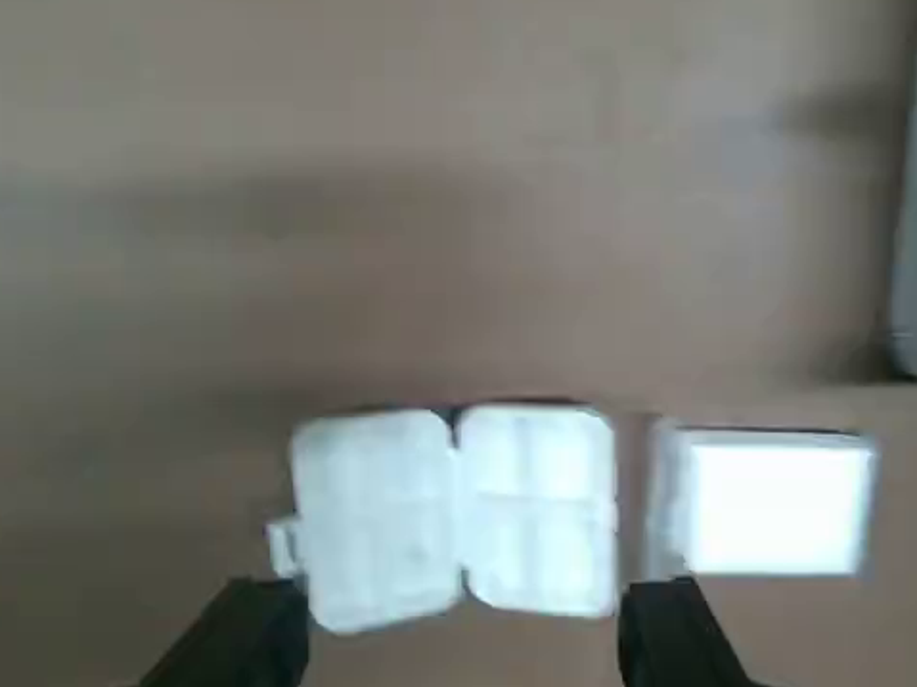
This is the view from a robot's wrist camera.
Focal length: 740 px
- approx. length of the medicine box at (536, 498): 0.167 m
